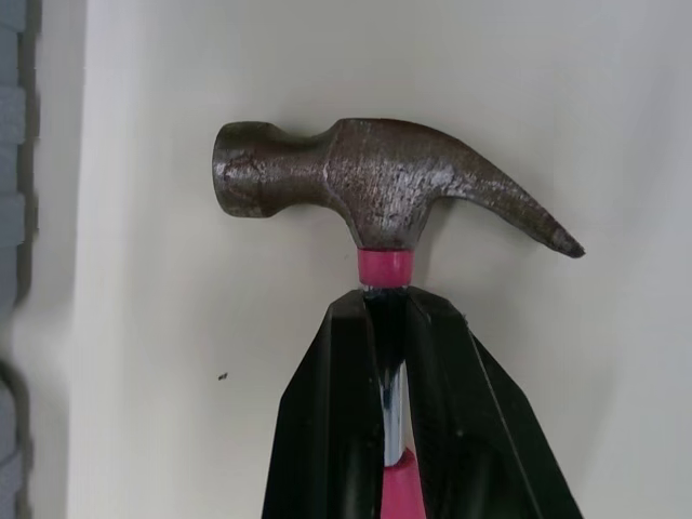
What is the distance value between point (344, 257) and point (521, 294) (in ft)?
0.135

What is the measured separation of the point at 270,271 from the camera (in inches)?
4.07

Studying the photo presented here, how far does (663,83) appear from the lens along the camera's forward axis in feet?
0.279

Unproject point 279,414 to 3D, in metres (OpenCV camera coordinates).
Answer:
(-0.011, 0.024, 0.066)

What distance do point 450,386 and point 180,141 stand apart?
0.265 feet

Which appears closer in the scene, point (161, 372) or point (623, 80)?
point (623, 80)

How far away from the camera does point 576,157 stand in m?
0.089

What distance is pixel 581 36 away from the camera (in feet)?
0.278

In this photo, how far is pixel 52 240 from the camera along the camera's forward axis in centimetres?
11.1

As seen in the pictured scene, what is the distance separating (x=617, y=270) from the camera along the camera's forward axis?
93mm

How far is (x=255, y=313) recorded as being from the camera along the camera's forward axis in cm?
10.7

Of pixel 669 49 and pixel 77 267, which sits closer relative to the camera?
pixel 669 49

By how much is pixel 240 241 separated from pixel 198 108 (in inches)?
1.26

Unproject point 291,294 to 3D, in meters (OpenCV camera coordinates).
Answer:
(-0.014, 0.008, 0.104)

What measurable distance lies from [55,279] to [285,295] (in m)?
0.064

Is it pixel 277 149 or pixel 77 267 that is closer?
pixel 277 149

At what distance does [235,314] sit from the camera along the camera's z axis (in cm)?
10.8

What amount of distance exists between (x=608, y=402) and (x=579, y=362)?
0.013 metres

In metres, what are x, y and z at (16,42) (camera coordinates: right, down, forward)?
(-0.078, -0.051, 0.099)

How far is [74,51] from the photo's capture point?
98 millimetres

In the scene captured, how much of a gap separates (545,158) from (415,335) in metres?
0.046
